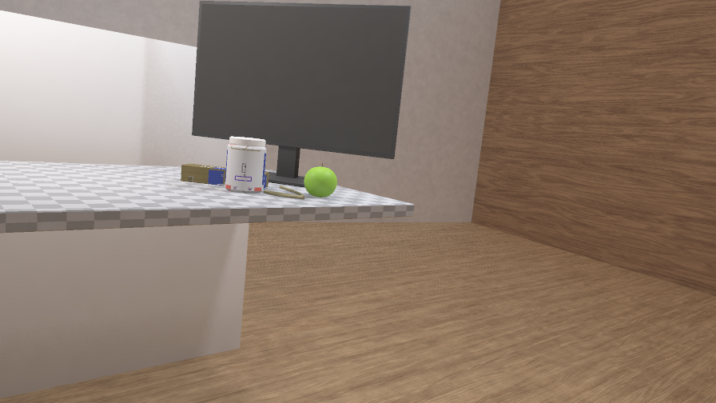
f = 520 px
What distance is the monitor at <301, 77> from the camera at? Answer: 140 centimeters
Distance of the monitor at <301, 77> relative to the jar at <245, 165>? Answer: 39 centimeters
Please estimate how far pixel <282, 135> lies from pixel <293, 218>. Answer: 47 centimeters
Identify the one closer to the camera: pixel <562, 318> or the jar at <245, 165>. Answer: The jar at <245, 165>
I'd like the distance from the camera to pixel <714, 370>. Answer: 220 centimeters
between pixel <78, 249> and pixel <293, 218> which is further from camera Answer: Pixel <78, 249>
